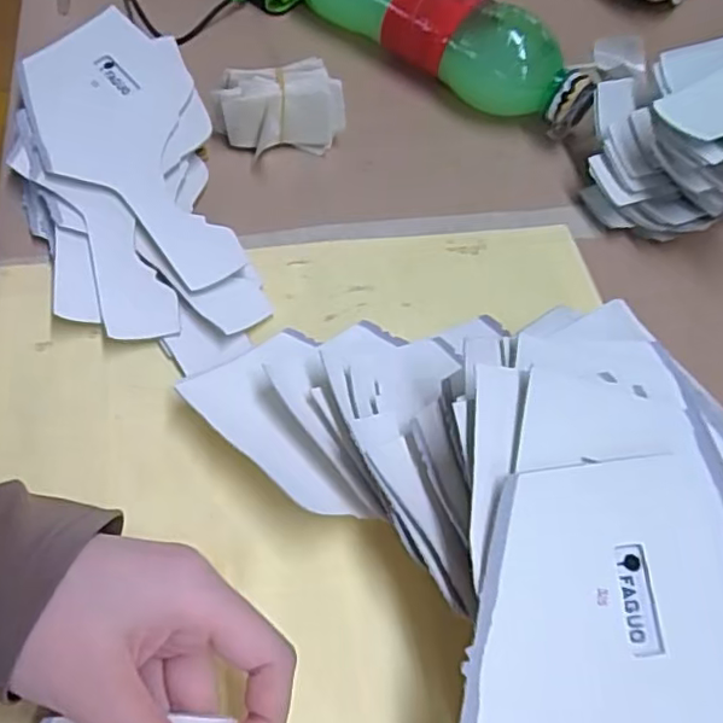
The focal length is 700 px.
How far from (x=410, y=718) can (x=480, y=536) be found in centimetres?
8.5

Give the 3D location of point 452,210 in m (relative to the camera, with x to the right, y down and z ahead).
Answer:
(0.052, -0.088, 0.407)

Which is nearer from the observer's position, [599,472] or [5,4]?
[599,472]

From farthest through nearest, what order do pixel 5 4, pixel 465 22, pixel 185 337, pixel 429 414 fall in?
1. pixel 5 4
2. pixel 465 22
3. pixel 185 337
4. pixel 429 414

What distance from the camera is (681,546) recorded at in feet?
0.84

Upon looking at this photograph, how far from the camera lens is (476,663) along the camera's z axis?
0.23m

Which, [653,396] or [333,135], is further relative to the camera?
[333,135]

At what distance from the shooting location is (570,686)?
0.24 meters

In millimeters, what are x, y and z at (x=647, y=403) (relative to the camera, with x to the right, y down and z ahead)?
(107, 15, 275)

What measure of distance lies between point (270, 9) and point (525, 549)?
40.1 centimetres

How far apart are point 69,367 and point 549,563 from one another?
0.23 metres

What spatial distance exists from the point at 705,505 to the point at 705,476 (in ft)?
0.04

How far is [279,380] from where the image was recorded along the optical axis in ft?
1.06

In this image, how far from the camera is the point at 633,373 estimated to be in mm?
283

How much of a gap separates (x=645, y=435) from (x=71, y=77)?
0.35m

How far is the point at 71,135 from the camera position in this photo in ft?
1.21

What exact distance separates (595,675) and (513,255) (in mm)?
223

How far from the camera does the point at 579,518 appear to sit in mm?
250

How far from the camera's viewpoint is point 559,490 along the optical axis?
0.822 ft

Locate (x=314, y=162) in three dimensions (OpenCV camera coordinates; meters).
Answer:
(-0.029, -0.120, 0.413)

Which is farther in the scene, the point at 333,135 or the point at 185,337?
the point at 333,135

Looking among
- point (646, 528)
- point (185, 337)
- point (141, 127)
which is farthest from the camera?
point (141, 127)

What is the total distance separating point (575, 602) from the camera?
0.24 meters
